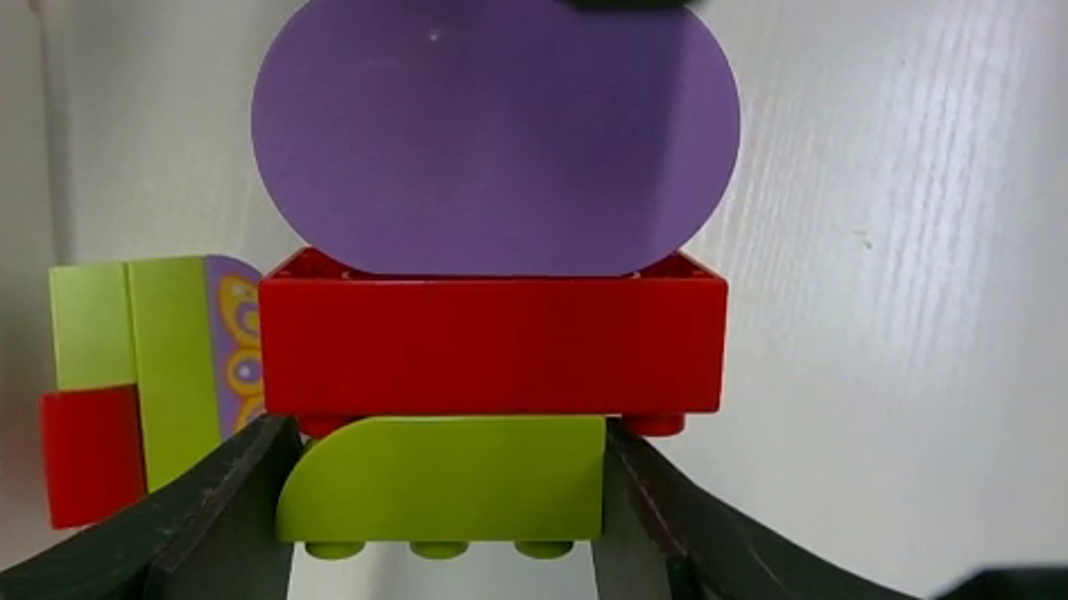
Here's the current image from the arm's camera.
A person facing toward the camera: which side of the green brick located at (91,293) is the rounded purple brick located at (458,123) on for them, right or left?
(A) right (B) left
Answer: B
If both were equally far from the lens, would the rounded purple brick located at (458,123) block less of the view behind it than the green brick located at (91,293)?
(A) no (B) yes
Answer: A
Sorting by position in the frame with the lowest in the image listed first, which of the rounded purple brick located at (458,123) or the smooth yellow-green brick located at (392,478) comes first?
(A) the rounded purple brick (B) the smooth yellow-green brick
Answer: B
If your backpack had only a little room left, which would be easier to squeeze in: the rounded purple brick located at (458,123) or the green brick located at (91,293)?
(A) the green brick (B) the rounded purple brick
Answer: A
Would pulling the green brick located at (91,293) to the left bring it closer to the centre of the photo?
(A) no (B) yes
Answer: A
